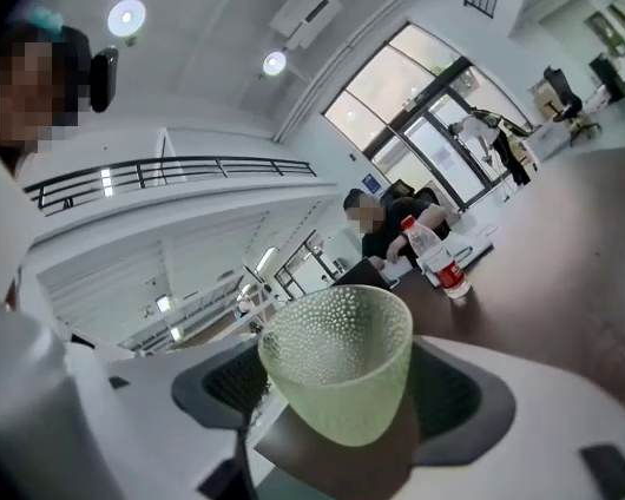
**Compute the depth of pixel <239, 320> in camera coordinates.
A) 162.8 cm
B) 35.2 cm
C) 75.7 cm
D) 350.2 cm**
A

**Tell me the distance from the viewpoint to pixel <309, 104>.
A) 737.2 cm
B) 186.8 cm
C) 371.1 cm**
C

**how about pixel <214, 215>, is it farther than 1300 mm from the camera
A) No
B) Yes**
B

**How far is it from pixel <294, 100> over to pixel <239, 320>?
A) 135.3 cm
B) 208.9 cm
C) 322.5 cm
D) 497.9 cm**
D

